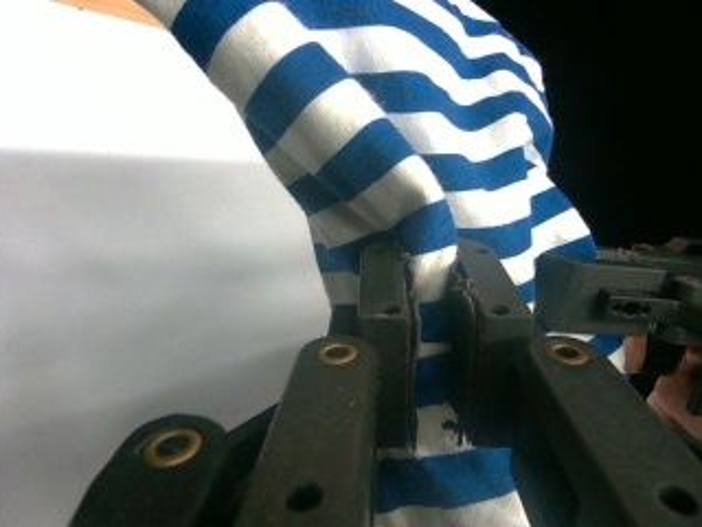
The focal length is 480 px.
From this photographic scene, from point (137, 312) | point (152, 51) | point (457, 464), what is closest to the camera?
point (457, 464)

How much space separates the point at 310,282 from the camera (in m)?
0.32

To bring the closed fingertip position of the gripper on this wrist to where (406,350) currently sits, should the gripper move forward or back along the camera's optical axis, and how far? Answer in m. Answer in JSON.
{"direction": "back", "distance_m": 0.036}

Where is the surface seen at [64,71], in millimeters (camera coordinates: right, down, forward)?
(-166, -112, 285)

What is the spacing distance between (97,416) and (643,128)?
1.10 meters

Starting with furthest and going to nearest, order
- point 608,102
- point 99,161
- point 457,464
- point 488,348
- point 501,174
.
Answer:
point 608,102, point 99,161, point 501,174, point 457,464, point 488,348

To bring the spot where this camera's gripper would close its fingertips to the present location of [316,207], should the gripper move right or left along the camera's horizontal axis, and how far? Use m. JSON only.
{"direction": "left", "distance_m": 0.023}

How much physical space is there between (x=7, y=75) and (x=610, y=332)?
1.027ft

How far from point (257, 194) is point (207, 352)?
0.12 metres

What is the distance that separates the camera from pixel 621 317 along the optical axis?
14.0cm

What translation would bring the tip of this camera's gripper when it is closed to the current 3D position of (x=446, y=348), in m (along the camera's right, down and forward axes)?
(0.003, 0.010, -0.016)

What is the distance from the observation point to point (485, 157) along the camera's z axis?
0.395ft

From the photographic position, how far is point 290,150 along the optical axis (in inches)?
3.57

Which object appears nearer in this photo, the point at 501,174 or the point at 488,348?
the point at 488,348

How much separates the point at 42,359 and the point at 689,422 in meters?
0.26

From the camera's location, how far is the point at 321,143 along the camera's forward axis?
0.285 feet

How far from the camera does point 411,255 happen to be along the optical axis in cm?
9.6

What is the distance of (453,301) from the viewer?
0.09 metres

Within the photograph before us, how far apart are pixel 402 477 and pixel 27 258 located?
20.4cm

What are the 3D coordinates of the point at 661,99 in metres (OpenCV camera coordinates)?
(0.639, -0.337, 0.937)

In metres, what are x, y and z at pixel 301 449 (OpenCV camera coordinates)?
(-0.005, 0.020, 0.053)

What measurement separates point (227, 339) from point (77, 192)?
10.7 centimetres

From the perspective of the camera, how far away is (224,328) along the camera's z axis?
26.2cm

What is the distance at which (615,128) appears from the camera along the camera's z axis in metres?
1.00

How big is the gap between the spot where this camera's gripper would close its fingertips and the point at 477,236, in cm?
2.1

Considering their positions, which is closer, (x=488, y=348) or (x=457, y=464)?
(x=488, y=348)

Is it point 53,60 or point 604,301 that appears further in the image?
point 53,60
